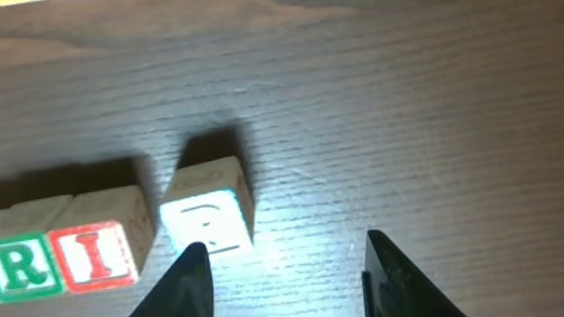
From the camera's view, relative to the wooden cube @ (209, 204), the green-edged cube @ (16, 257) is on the left.
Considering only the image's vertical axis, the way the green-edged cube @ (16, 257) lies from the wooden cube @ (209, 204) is down.
